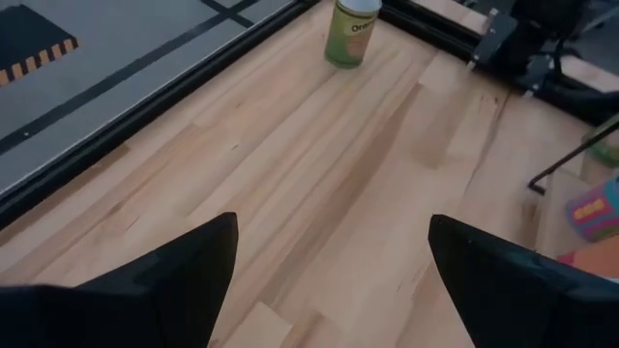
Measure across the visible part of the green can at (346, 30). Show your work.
Physical size: about 6.2 cm
Edge pixels: (331, 27), (370, 36)
Size in the image = sqrt((370 - 331)^2 + (36 - 27)^2) = 40 px
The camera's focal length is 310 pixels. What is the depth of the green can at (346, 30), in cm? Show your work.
Distance from the camera = focal length * physical size / size in the image = 310 * 6.2 / 40 = 48.0 cm
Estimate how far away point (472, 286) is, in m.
0.08
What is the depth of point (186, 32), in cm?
184.5
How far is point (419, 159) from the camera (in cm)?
43.9
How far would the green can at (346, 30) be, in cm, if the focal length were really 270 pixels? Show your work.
Distance from the camera = focal length * physical size / size in the image = 270 * 6.2 / 40 = 41.9 cm
